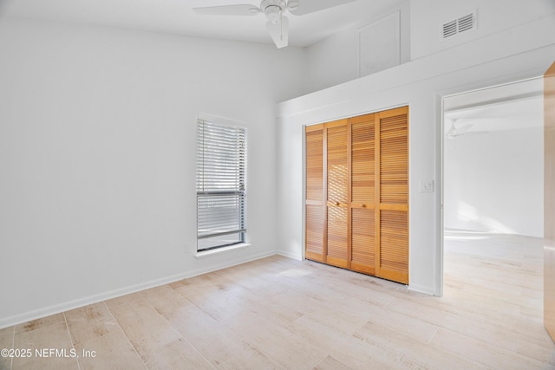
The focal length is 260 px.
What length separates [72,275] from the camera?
2.59 meters

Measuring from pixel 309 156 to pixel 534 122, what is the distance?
18.0ft

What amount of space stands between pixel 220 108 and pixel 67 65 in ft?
5.58

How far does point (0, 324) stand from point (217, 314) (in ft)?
5.98

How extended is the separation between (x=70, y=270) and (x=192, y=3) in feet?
9.58

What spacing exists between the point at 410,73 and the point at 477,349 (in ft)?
8.78

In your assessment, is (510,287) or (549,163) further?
(510,287)

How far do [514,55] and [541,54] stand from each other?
17cm

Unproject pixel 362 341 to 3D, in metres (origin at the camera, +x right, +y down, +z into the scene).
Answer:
(0.66, 1.22, 2.03)

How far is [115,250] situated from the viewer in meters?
2.84

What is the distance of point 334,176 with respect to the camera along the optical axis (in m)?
3.80

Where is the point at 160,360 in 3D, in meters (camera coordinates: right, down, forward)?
(-0.82, 1.24, 1.83)

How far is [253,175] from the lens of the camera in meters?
4.09

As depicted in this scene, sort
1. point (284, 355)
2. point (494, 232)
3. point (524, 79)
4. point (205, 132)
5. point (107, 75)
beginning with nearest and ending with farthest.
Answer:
point (284, 355) < point (524, 79) < point (107, 75) < point (205, 132) < point (494, 232)

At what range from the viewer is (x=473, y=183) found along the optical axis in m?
6.64

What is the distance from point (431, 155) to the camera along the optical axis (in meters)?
2.80

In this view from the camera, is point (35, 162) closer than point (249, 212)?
Yes

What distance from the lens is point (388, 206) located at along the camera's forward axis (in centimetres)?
319

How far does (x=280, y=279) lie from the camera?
10.9ft

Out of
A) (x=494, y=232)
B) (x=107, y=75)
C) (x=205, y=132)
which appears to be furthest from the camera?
(x=494, y=232)

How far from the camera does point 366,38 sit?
154 inches

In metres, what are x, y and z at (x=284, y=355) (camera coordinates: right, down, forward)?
(0.05, 1.23, 1.88)

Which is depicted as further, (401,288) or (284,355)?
(401,288)
